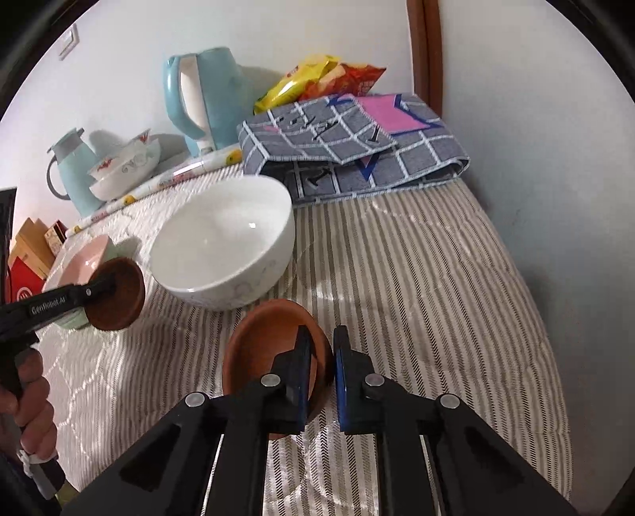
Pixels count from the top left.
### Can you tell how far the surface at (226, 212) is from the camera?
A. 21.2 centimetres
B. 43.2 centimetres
A

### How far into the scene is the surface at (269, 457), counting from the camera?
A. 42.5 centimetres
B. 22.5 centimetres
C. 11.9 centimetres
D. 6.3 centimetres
C

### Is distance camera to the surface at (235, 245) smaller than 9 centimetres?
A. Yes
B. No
B

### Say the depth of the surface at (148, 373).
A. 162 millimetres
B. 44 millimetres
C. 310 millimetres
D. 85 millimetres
A

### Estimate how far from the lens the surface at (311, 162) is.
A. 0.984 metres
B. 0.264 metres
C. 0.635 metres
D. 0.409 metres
B

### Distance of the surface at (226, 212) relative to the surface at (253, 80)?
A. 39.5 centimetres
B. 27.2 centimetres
A

